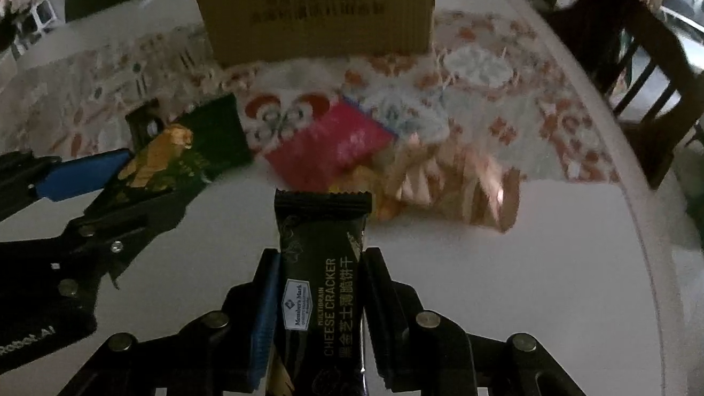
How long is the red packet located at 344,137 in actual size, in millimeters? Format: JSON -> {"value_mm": 73}
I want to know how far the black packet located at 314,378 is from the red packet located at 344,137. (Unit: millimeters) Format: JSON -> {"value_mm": 153}
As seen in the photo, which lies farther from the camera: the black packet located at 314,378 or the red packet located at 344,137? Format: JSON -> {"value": "red packet"}
